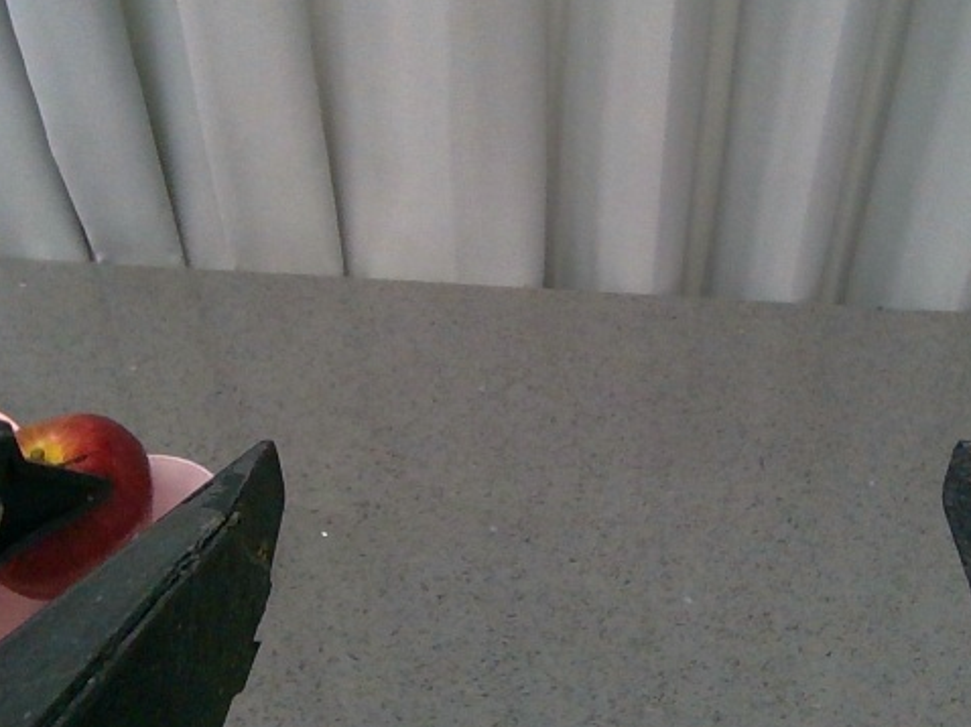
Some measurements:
How far must the arm move sideways so the gripper is aligned with the apple at pixel <90, 443>? Give it in cm. Reply in plain English. -> Best guess: 21.7 cm to the left.
how far do the fingers have to go forward to get to the apple at pixel <90, 443>
Give it in cm. Reply in plain English. -> 21.3 cm in the pointing direction.
